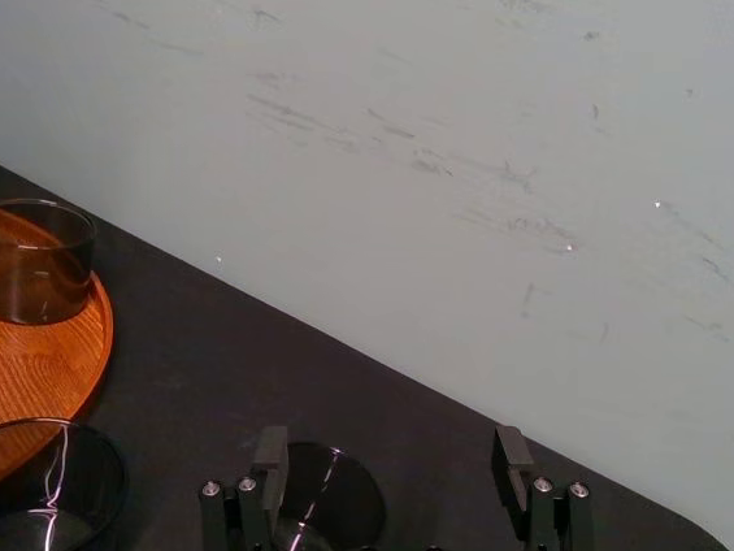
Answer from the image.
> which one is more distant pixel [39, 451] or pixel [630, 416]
pixel [630, 416]
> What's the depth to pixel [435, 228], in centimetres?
39.9 cm
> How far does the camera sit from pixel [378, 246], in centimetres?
41.8 cm
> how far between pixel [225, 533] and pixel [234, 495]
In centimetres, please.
1.1 cm
